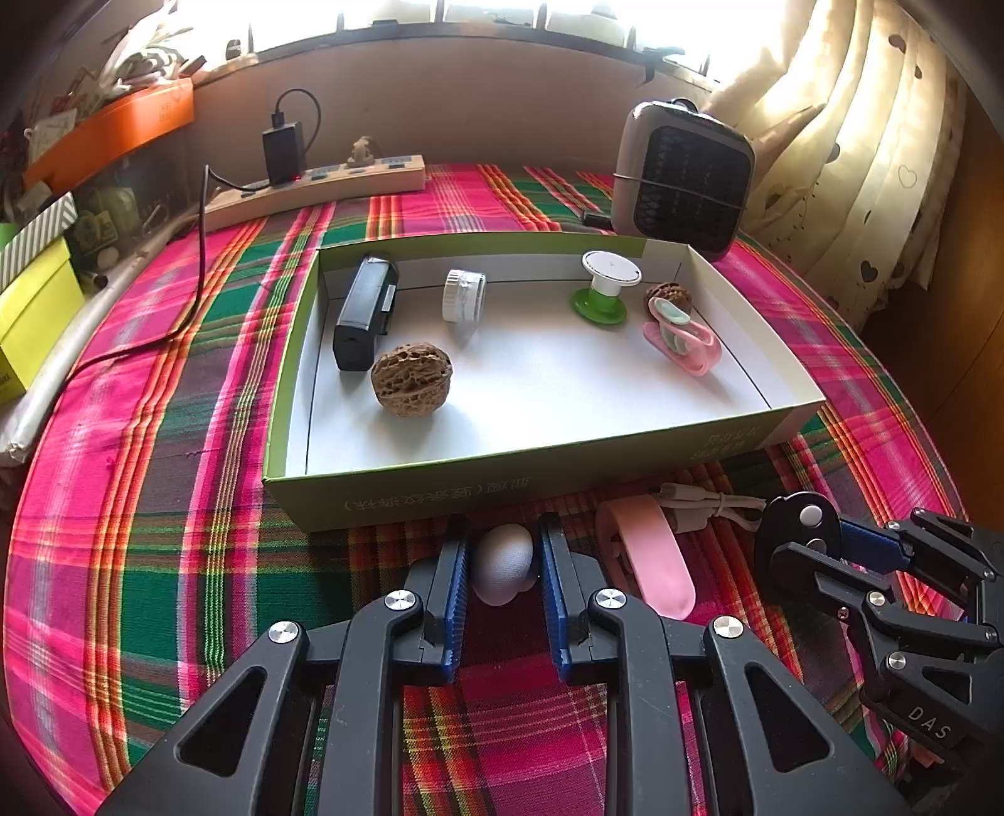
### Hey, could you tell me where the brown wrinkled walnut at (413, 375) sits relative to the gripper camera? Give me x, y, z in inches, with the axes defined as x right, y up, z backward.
(-1.3, 0.7, -5.5)

